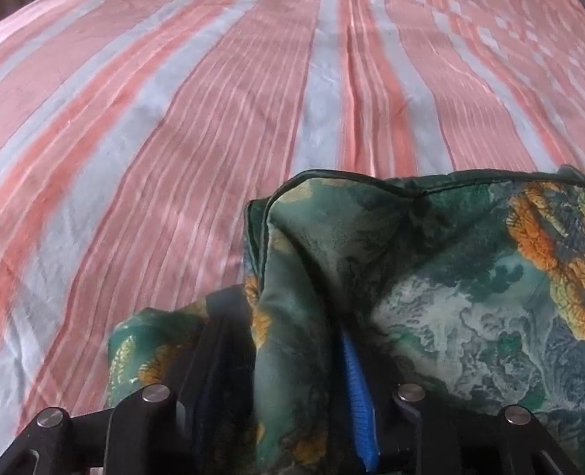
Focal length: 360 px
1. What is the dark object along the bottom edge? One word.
gripper
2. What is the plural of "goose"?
geese
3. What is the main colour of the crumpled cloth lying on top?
dark green
4. hey which is further back, the surface at (214, 260) or the striped bed at (178, 151)
the striped bed at (178, 151)
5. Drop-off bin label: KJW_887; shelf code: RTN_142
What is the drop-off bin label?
KJW_887
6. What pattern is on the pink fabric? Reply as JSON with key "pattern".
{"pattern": "stripes"}
7. What is the direct line distance between the striped bed at (178, 151) and the striped bedsheet at (108, 109)?
0.077 m
